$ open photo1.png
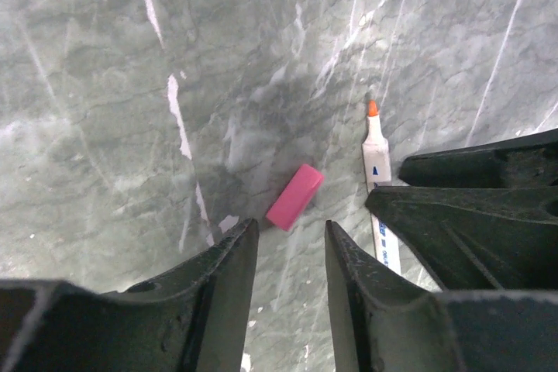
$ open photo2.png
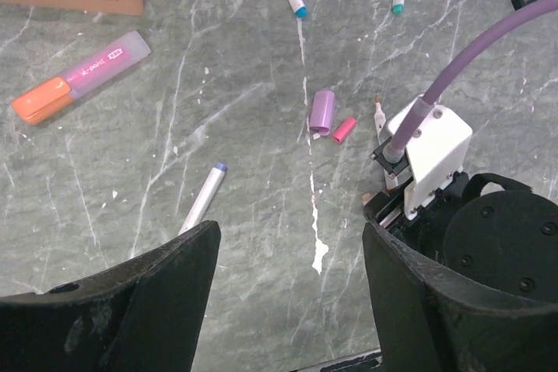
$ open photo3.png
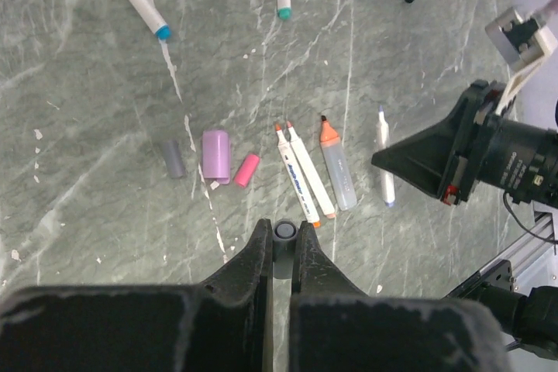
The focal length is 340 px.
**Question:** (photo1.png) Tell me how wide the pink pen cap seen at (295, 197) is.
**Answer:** 1.3 centimeters

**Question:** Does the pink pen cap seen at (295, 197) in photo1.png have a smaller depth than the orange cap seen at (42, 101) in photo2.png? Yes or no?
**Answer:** Yes

